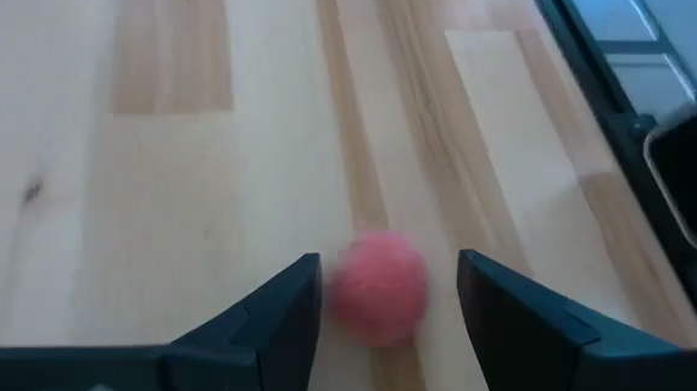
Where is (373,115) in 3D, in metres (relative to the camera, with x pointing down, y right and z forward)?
(-0.029, 0.009, 0.143)

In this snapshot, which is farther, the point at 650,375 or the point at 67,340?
the point at 67,340

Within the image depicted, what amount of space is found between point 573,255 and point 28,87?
18.6 centimetres

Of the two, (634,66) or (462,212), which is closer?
(462,212)

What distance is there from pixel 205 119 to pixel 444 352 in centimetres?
10.4

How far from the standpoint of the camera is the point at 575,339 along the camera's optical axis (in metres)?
0.059

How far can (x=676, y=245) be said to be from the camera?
0.133 m

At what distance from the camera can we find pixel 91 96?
12.9 centimetres

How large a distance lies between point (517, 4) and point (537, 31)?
0.059 feet

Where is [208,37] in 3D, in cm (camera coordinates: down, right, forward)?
(-5.9, -5.2, 14.7)

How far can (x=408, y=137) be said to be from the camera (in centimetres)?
14.1

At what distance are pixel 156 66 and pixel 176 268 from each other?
7.4cm

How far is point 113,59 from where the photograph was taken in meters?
0.136

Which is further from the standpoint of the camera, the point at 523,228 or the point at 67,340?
the point at 523,228

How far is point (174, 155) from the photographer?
124mm

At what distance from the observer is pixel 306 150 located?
0.433 ft

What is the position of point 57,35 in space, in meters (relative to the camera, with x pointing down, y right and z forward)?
(-0.056, -0.101, 0.137)

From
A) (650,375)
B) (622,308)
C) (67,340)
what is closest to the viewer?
(650,375)

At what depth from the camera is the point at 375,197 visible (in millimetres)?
128

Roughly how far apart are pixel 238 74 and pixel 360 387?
0.110m

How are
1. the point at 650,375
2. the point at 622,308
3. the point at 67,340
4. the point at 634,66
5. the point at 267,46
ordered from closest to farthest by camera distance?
1. the point at 650,375
2. the point at 67,340
3. the point at 622,308
4. the point at 267,46
5. the point at 634,66

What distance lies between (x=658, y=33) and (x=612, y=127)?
82 millimetres

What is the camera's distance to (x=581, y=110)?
160 millimetres
